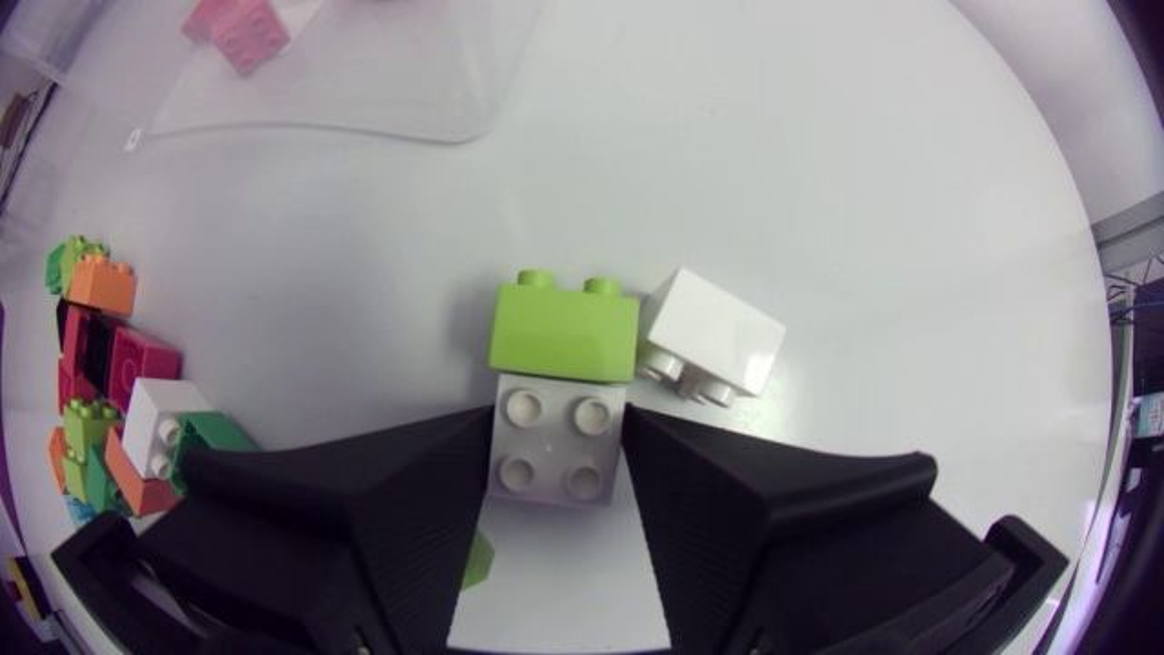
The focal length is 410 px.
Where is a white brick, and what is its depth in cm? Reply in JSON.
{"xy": [713, 337], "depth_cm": 9.0}
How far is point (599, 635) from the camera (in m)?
0.10
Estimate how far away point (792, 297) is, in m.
0.12
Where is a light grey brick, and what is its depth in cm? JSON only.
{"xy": [555, 443], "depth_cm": 11.2}
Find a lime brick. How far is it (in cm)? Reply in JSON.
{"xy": [566, 328], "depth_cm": 8.9}
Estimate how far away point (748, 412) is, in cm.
11.8
